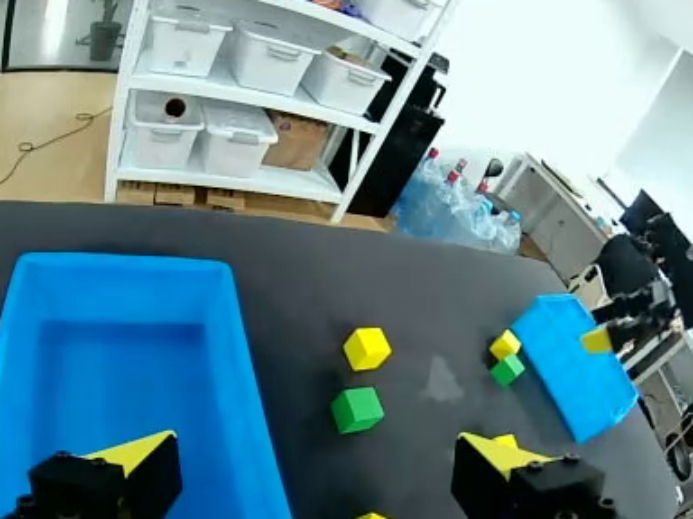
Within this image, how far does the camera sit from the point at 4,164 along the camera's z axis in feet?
3.890

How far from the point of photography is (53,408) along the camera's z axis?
0.642ft

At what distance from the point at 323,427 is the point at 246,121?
1.482 meters

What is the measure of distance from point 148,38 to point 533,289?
159.5cm

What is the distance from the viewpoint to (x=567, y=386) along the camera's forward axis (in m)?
0.457

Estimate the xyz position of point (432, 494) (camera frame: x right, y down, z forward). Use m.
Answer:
(0.082, 0.210, 0.291)

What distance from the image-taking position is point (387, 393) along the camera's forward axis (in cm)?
35.8

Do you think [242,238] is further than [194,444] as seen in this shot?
Yes

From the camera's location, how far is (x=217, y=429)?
0.251 metres

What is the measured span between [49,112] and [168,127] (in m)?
1.163

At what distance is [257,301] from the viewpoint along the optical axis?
0.370m

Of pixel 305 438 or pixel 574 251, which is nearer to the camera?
pixel 305 438

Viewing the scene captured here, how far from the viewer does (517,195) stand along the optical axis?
119.17 inches

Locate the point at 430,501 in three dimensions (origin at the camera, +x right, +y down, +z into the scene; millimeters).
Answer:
(80, 214, 284)

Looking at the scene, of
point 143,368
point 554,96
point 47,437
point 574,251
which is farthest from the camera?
point 574,251

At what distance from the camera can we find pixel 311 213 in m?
1.933

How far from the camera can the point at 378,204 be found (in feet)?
6.966

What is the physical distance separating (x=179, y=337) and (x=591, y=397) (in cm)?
51.5

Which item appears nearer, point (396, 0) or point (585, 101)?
point (396, 0)

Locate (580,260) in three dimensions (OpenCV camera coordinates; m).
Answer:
(1.879, -0.041, 2.643)

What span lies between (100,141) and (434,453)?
2019 millimetres

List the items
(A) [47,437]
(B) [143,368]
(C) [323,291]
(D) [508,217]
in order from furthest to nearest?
(D) [508,217] → (C) [323,291] → (B) [143,368] → (A) [47,437]

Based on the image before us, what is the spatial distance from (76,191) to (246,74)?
0.858 metres
